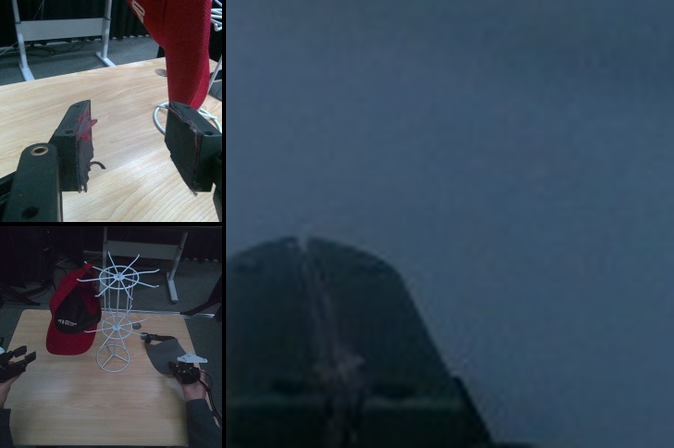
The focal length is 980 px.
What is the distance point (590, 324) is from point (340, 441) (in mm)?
112

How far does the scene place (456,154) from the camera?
0.660ft

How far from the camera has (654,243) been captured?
0.20 metres

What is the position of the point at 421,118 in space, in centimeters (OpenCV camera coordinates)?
(-0.6, -2.1, 20.4)

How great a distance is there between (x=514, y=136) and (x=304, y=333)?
0.12m

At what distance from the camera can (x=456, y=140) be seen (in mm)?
203

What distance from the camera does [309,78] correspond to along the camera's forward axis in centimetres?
20.2

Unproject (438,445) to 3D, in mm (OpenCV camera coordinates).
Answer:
(-1, 18, 82)

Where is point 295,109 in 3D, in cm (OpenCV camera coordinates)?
(-3.1, -2.3, 19.7)

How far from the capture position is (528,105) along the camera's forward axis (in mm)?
214

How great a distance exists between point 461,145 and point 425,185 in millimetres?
14

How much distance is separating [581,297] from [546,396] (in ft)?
0.07

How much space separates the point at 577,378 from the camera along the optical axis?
179mm

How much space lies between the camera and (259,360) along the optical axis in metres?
0.09

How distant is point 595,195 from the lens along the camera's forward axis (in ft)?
0.67

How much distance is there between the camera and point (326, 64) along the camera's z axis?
205 millimetres
